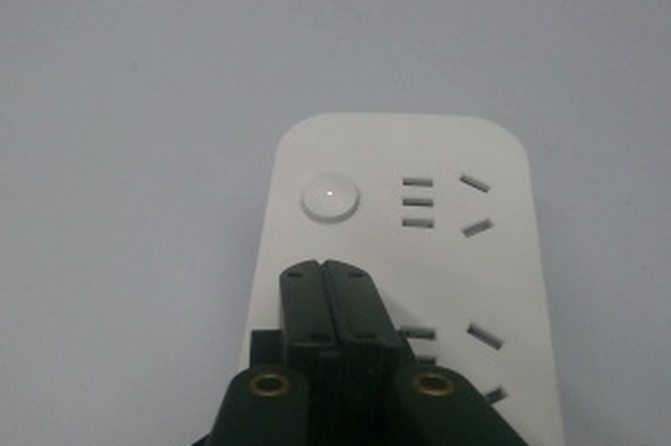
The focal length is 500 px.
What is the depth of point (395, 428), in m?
0.068
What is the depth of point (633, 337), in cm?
13.6
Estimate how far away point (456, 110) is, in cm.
18.2
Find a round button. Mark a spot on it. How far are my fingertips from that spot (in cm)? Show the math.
Where the fingertips would meet: at (306, 303), depth ≈ 11.2 cm
Round button: at (330, 195), depth ≈ 12.8 cm
Ahead = object depth − fingertip depth = 12.8 − 11.2 = 1.6 cm
Right of the fingertips ≈ 0.7 cm
Down from the fingertips ≈ -2.7 cm
Distance = √(ahead² + right² + down²) = √(1.6² + 0.7² + (-2.7)²) = 3.2 cm
